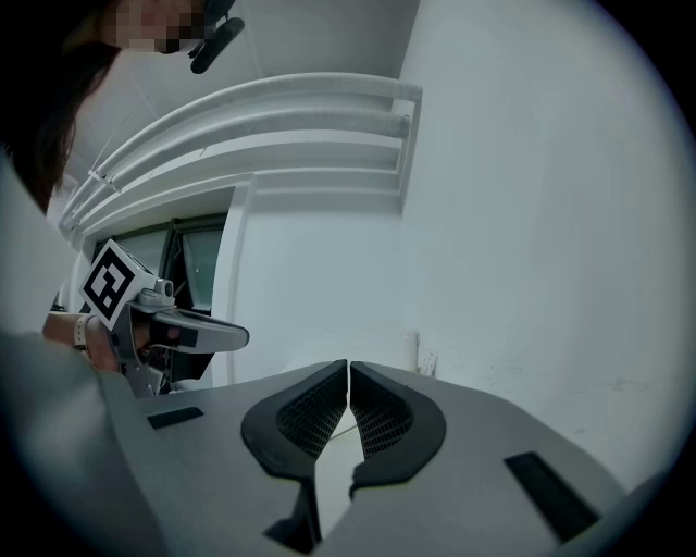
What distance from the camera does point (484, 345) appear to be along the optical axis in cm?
30.9

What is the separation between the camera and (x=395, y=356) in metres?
0.776

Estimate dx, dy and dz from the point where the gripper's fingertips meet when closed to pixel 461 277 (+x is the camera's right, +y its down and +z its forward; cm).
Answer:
(32.5, -5.2, 31.3)

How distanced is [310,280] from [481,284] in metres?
0.709

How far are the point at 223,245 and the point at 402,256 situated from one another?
1005mm

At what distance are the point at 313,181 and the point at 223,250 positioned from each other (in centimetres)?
67.4

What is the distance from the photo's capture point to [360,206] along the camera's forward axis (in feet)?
3.010

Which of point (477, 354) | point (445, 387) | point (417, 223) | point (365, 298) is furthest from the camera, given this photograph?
point (365, 298)

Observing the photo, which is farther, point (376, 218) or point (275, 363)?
point (376, 218)

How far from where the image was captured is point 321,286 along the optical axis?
2.681ft

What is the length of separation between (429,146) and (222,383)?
1.513 m

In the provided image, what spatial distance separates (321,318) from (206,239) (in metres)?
1.324

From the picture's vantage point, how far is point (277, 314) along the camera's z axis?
2.549 ft

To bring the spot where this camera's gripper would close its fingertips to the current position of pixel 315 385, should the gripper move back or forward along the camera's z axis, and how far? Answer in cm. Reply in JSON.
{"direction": "back", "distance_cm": 3.5}

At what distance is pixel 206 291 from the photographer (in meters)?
1.140

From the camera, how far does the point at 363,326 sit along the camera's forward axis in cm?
79.6

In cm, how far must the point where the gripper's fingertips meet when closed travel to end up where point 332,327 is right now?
71.1

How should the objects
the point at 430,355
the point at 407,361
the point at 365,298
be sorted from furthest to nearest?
the point at 365,298
the point at 407,361
the point at 430,355

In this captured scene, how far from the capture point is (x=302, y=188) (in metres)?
0.914

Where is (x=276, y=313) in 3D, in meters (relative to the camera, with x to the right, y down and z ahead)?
(-0.372, 0.184, 0.777)

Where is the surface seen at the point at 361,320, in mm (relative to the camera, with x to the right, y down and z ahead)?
(55, 214, 802)

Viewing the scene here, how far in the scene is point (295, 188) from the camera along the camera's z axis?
2.991ft

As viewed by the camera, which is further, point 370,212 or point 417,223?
point 370,212

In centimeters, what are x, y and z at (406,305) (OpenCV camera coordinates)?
(28.7, 14.4, 81.9)

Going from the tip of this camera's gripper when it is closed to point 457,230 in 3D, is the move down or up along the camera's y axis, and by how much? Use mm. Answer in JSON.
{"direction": "up", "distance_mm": 197}

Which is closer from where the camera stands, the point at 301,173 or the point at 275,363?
the point at 275,363

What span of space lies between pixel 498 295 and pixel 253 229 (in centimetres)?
109.1
